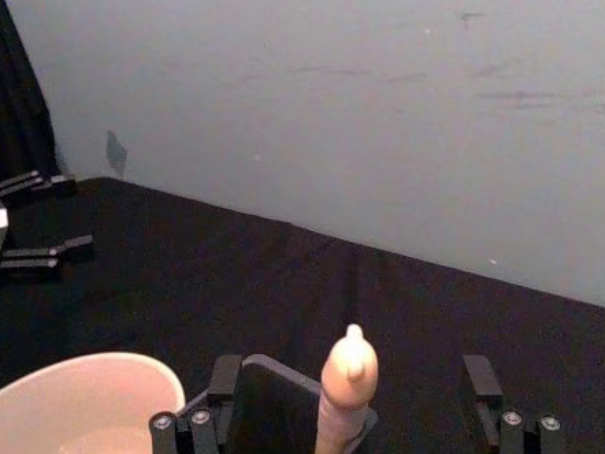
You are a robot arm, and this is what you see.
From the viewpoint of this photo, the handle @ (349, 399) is 0.159 m away.
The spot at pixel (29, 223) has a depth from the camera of 0.769 m.
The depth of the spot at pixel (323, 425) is 0.174 m.
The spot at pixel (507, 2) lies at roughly 0.360 m from the camera.
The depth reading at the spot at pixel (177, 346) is 0.459 m.
